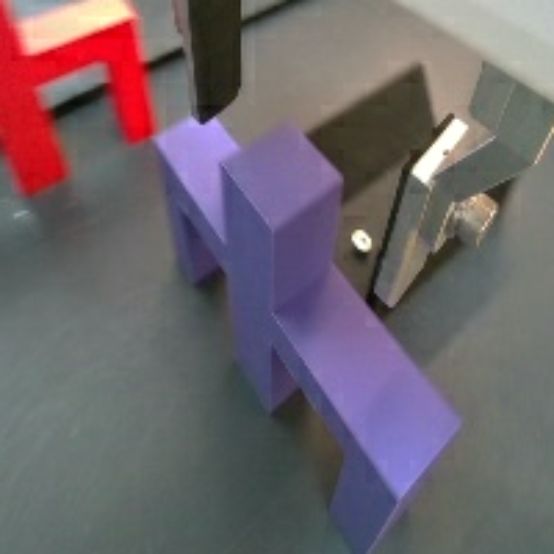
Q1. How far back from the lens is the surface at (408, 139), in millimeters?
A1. That's 288 millimeters.

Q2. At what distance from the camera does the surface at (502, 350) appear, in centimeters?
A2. 23.2 centimeters.

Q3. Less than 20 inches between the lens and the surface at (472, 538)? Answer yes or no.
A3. yes

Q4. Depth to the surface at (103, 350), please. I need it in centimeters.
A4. Somewhere near 22.6 centimeters.

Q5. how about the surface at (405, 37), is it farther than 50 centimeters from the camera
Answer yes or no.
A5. no

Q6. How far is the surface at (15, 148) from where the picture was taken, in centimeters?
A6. 25.5 centimeters from the camera.

